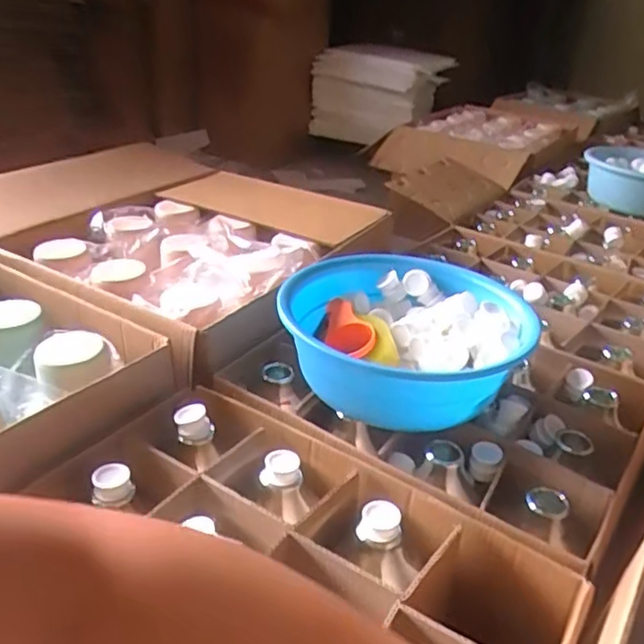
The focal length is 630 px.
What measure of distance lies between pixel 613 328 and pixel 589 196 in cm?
66.7

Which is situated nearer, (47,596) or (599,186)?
(47,596)

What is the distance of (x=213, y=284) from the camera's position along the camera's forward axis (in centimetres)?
106.6

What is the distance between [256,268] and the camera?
3.536 ft

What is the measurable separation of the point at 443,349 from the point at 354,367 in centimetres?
18.9

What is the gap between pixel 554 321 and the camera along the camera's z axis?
1.157 meters

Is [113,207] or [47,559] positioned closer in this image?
[47,559]

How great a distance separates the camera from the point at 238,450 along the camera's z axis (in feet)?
2.686

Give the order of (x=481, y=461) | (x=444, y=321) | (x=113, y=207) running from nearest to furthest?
(x=481, y=461), (x=444, y=321), (x=113, y=207)

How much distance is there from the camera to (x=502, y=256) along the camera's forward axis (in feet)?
4.589

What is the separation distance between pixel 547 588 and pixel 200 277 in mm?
730

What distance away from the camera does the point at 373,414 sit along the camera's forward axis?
0.830 meters

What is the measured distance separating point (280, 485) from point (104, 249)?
68.2 centimetres

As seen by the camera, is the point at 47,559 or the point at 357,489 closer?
the point at 47,559

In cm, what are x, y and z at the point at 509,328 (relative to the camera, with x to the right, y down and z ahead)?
(26.2, 0.8, 88.4)

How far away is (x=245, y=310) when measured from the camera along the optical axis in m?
1.010

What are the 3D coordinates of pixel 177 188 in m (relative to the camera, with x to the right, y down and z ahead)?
(-0.343, -0.317, 1.500)

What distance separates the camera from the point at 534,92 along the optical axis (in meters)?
2.662

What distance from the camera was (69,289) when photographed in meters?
1.080

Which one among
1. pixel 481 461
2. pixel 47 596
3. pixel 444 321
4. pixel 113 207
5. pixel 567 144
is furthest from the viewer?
pixel 567 144

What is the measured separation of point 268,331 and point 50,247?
18.27 inches

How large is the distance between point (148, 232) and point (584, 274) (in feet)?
2.985

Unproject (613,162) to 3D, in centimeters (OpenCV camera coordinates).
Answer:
(78.8, -43.1, 170.5)
